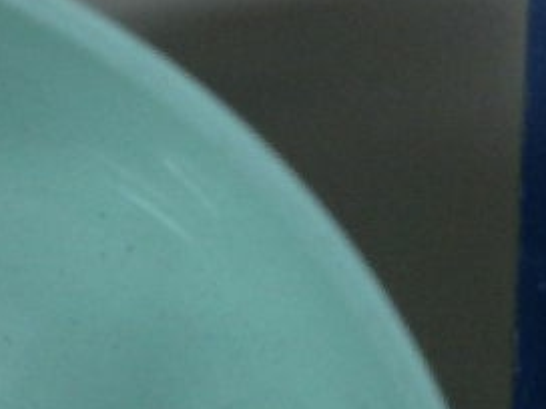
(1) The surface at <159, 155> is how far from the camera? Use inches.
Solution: 6.4
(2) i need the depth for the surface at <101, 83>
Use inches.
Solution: 6.4
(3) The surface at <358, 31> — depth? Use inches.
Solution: 6.1
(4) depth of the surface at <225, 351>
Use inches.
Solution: 6.5
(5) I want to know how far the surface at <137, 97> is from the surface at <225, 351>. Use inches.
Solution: 1.8
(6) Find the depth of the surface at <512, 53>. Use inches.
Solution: 6.0
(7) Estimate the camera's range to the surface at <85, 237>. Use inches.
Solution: 6.5
